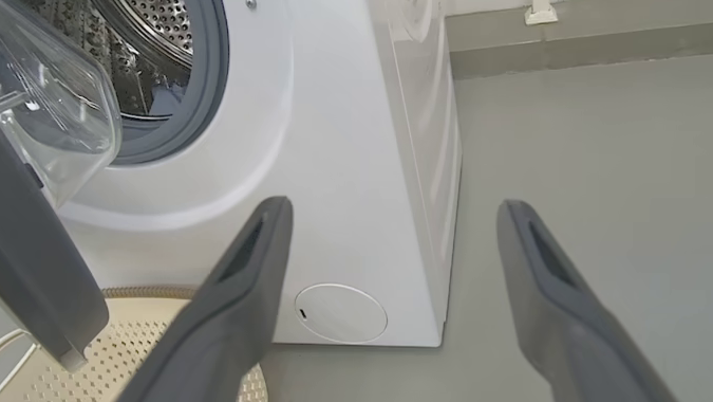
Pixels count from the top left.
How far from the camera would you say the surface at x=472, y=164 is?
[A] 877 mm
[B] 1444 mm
[A] 877 mm
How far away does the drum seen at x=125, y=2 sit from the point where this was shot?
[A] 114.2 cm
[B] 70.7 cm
[B] 70.7 cm
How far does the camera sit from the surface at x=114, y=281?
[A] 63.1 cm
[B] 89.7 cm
[A] 63.1 cm
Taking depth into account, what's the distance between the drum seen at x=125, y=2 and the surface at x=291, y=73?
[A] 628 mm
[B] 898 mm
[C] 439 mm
[C] 439 mm
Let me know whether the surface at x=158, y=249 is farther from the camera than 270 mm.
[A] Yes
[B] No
[A] Yes
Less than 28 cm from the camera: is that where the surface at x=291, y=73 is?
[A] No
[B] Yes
[A] No
